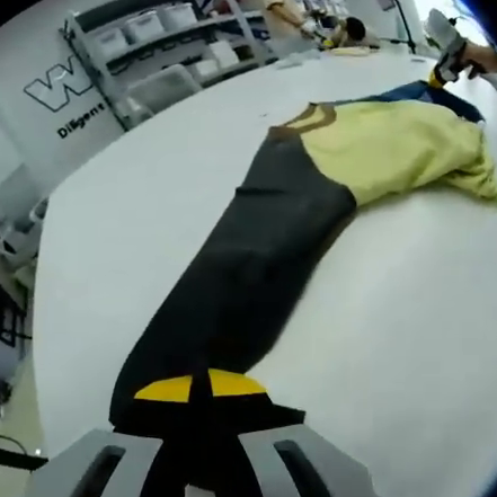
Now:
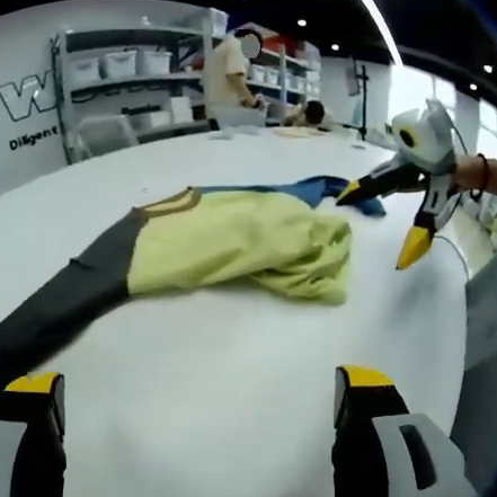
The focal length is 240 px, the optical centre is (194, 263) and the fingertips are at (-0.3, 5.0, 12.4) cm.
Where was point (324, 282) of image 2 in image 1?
[493, 182]
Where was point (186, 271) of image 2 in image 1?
[401, 172]
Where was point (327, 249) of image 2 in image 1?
[484, 149]
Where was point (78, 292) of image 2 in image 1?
[287, 219]
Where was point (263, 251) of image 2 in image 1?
[452, 150]
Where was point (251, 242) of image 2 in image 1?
[435, 142]
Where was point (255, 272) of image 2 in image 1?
[449, 172]
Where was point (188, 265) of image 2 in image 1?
[398, 168]
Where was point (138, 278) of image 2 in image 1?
[357, 186]
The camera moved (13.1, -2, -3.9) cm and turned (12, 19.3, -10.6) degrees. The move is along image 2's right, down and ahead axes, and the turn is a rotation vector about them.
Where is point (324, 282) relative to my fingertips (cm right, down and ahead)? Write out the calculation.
In image 1: (493, 182)
Lens distortion: too large to triangulate
Depth ≈ 20.8 cm
Right of the camera ≈ 12.5 cm
Down from the camera ≈ 1.9 cm
Offset = (right, down, depth) − fingertips = (12.5, 1.9, 20.8) − (-0.3, 5.0, 12.4) = (12.8, -3.1, 8.4) cm
Would closing now pinch that exact spot? no
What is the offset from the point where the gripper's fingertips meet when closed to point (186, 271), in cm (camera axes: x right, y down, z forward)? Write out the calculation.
In image 1: (401, 172)
Lens distortion: too large to triangulate
Depth ≈ 23.4 cm
Right of the camera = (x − centre x) × depth / focal length = (186 − 194) × 23.4 / 240 = -0.8 cm
Down from the camera = (y − centre y) × depth / focal length = (271 − 263) × 23.4 / 240 = 0.8 cm
Offset = (right, down, depth) − fingertips = (-0.8, 0.8, 23.4) − (-0.3, 5.0, 12.4) = (-0.5, -4.2, 11.0) cm
Would closing now pinch that exact spot? no
